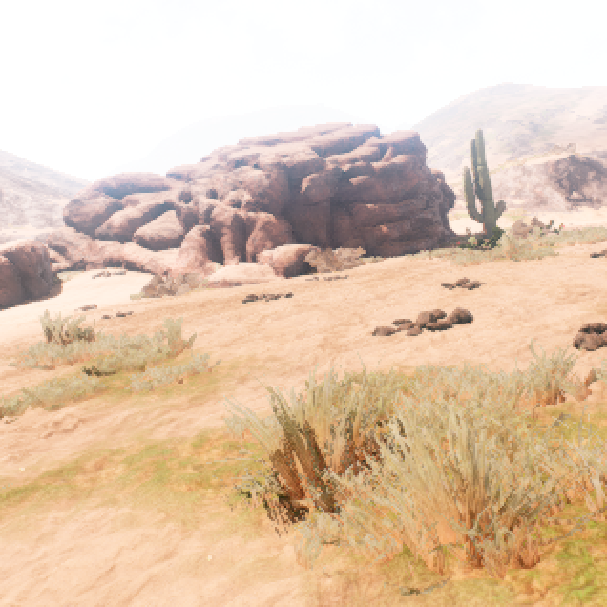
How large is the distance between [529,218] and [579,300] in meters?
23.1

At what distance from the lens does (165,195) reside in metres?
19.3

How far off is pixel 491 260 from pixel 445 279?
220cm

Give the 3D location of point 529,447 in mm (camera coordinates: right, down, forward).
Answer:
(742, 450, 2081)

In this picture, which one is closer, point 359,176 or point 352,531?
point 352,531

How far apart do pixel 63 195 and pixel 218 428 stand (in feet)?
209

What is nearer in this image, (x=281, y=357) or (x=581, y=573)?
(x=581, y=573)

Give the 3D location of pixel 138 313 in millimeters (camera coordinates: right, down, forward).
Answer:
(-2375, 76, 9103)

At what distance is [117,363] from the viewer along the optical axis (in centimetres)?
509

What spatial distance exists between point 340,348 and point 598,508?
10.2ft

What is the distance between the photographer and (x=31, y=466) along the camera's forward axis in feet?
9.84

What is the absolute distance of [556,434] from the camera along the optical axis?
240cm

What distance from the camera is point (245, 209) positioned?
15992mm

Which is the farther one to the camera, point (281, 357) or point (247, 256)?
point (247, 256)

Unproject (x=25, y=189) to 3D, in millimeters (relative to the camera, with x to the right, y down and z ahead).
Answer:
(-25084, -10614, 55309)

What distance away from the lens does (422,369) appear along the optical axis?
11.6ft

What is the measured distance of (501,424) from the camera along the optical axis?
2208 mm

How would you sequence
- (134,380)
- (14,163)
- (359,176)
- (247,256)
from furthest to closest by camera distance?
(14,163) > (359,176) > (247,256) > (134,380)

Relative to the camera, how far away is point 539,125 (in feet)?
211

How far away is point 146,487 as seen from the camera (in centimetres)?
249

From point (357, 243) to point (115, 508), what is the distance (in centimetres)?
1377

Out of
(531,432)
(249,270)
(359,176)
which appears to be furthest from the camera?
(359,176)

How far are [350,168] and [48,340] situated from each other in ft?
38.5
